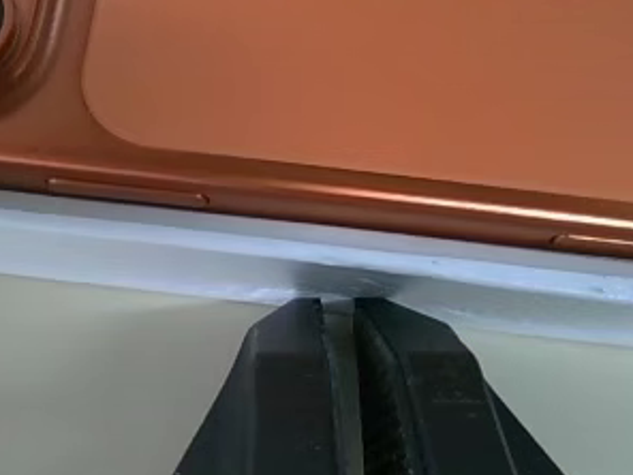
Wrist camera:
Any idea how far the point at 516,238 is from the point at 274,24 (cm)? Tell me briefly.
From the point at 516,238 to the point at 274,24 it is 3.5 centimetres.
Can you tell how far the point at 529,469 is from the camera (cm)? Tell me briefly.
The distance between the lens and the point at 529,469 is 6.7 centimetres.
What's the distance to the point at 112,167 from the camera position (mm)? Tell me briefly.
The range from the camera to the point at 112,167 is 85 millimetres.
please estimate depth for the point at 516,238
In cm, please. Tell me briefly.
The point at 516,238 is at a depth of 8.9 centimetres.
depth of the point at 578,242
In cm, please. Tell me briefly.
The point at 578,242 lies at roughly 8.9 centimetres from the camera.
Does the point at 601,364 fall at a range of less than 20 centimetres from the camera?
yes
